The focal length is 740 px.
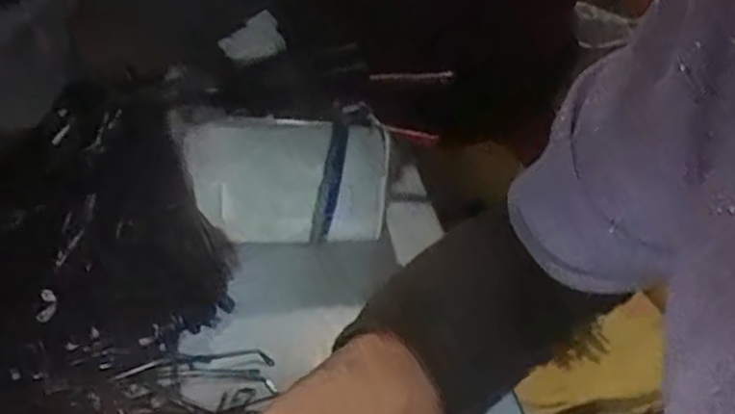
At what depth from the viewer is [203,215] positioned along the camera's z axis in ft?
1.448

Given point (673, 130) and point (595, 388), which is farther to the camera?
point (595, 388)

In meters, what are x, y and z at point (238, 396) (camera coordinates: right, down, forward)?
(-0.062, 0.090, 0.353)

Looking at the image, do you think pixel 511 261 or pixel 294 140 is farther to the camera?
pixel 294 140

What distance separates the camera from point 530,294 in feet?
1.112

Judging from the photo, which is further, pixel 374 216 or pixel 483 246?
pixel 374 216

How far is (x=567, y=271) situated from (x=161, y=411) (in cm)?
19.4

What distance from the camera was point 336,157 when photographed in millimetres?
448

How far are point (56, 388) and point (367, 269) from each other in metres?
0.188

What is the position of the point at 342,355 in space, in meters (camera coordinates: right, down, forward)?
(-0.009, 0.055, 0.272)

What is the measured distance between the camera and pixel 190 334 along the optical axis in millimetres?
386

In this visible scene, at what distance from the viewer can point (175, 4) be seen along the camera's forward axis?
0.561 m

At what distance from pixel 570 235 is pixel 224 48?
0.332 metres

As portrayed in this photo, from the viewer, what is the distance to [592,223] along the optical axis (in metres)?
0.300

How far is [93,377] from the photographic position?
35.1 cm

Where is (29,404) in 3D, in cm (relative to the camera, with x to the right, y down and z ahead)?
(-15.1, 8.8, 33.0)

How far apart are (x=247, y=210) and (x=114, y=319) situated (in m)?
0.107

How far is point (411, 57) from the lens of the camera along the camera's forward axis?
0.804 metres

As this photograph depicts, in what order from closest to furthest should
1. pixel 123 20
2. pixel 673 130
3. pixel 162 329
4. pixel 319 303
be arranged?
pixel 673 130, pixel 162 329, pixel 319 303, pixel 123 20

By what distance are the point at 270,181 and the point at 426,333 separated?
169mm

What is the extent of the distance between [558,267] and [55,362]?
243mm

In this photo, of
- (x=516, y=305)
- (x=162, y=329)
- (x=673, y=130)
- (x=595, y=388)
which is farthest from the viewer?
(x=595, y=388)

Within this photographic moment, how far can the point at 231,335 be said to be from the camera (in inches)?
15.52
